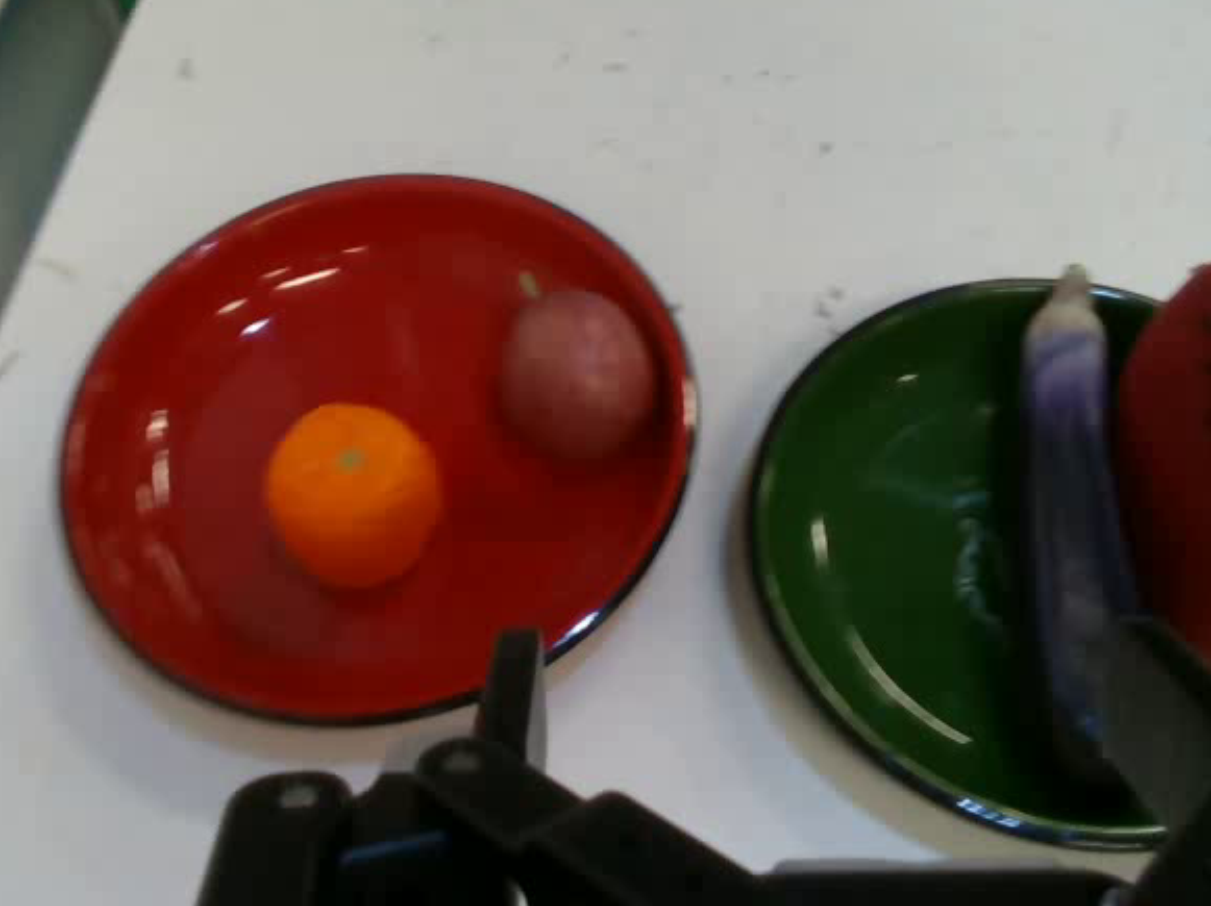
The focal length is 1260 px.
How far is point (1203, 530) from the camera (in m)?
0.411
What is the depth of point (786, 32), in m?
0.622
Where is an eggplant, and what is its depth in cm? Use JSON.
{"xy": [1070, 461], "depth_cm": 45.0}
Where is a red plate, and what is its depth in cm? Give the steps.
Location: (188, 567)
Endpoints: (92, 594), (659, 299)
Size in the image = √((659 - 92)² + (594 - 299)²) = 639 px
True size ≈ 23.4 cm
Distance from the camera = focal length · true size / size in the image = 1260 · 23.4 / 639 = 46.1 cm
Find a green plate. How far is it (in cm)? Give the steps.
Location: (878, 544)
Endpoints: (878, 313), (982, 824)
Size in the image = √((982 - 878)² + (824 - 313)²) = 521 px
True size ≈ 19.1 cm
Distance from the camera = focal length · true size / size in the image = 1260 · 19.1 / 521 = 46.2 cm
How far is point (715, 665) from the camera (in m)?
0.460
